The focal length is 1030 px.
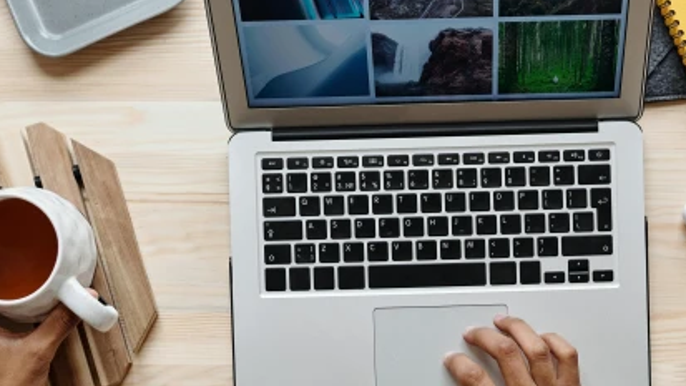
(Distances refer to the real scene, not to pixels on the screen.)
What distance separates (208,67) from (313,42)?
15 cm

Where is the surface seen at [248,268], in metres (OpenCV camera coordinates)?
(-0.07, 0.06, 0.83)

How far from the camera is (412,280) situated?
0.82m

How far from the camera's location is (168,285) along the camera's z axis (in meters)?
0.88

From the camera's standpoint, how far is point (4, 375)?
0.82 metres

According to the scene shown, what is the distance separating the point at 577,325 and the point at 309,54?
0.30m

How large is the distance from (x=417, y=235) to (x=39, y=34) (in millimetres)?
364

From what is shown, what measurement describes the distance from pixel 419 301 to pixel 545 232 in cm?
11

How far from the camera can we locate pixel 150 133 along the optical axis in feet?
2.93

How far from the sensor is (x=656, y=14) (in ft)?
2.81

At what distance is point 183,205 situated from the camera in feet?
2.91

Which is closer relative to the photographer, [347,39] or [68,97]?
[347,39]

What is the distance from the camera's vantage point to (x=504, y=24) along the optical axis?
0.74 meters

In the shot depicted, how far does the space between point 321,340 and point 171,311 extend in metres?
0.13

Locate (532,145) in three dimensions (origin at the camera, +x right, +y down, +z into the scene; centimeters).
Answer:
(15, -4, 81)

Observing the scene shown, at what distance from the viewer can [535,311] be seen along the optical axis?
2.67 ft

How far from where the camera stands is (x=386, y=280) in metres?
0.82

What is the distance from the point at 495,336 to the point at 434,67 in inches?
8.4

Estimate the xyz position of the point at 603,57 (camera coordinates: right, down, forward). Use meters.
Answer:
(0.20, -0.10, 0.76)

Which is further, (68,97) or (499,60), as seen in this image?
(68,97)
